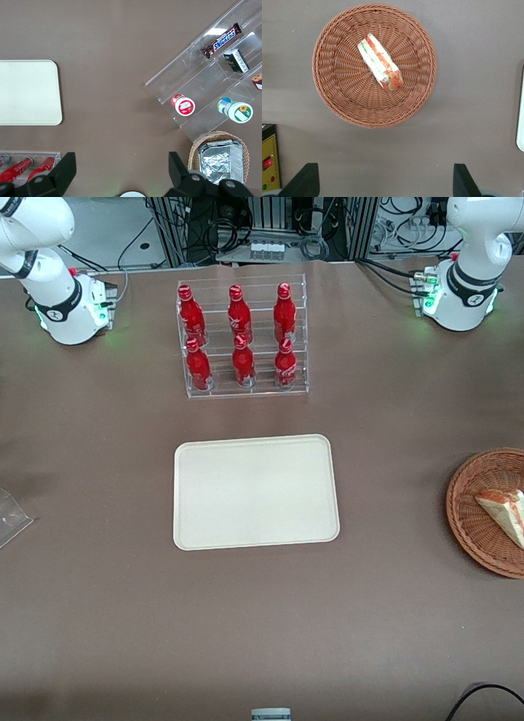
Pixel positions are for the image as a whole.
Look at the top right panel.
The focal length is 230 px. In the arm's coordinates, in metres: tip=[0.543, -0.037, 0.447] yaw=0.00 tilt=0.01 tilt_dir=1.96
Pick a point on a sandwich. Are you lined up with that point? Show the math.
Sandwich: pixel (379, 62)
Going straight down, the gripper lands at: (400, 88)
Gap right in the image ≈ -0.040 m
Gap up in the image ≈ 0.069 m
Image right, in the arm's axes = (cos(yaw), sin(yaw)) = (cos(0.00), sin(0.00)) = (1.000, 0.000)
Image up, in the arm's axes = (-sin(yaw), cos(yaw)) = (0.000, 1.000)
Move = gap right × image right + gap up × image up = -0.040 × (1.000, 0.000) + 0.069 × (0.000, 1.000) = (-0.040, 0.069) m
New position = tip + move = (0.543, -0.037) + (-0.040, 0.069) = (0.503, 0.032) m
Length of the move = √((-0.040)² + 0.069²) = 0.080 m
Lined up (within 0.02 m)? 0.080 ≥ 0.02, so no
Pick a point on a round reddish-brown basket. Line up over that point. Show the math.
Round reddish-brown basket: pixel (335, 100)
Going straight down, the gripper lands at: (400, 88)
Gap right in the image ≈ -0.161 m
Gap up in the image ≈ -0.025 m
Image right, in the arm's axes = (cos(yaw), sin(yaw)) = (cos(0.00), sin(0.00)) = (1.000, 0.000)
Image up, in the arm's axes = (-sin(yaw), cos(yaw)) = (0.000, 1.000)
Move = gap right × image right + gap up × image up = -0.161 × (1.000, 0.000) + (-0.025) × (0.000, 1.000) = (-0.161, -0.025) m
New position = tip + move = (0.543, -0.037) + (-0.161, -0.025) = (0.382, -0.062) m
Length of the move = √((-0.161)² + (-0.025)²) = 0.163 m
Already lined up (within 0.02 m)? 0.163 ≥ 0.02, so no
